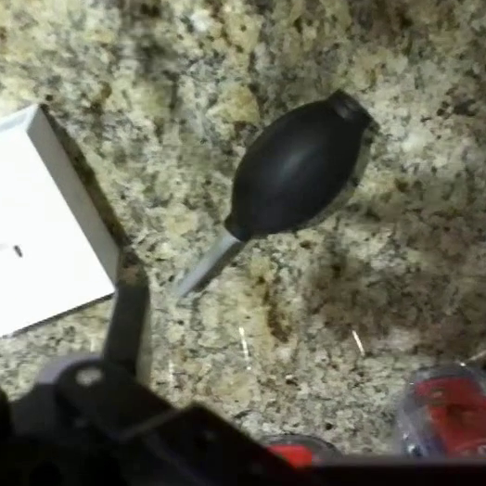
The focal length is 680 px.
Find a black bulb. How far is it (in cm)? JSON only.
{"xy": [298, 166], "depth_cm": 33.7}
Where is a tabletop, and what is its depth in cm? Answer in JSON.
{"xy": [448, 22], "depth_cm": 35.8}
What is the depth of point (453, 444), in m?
0.410
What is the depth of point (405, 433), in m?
0.458
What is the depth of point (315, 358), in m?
0.461
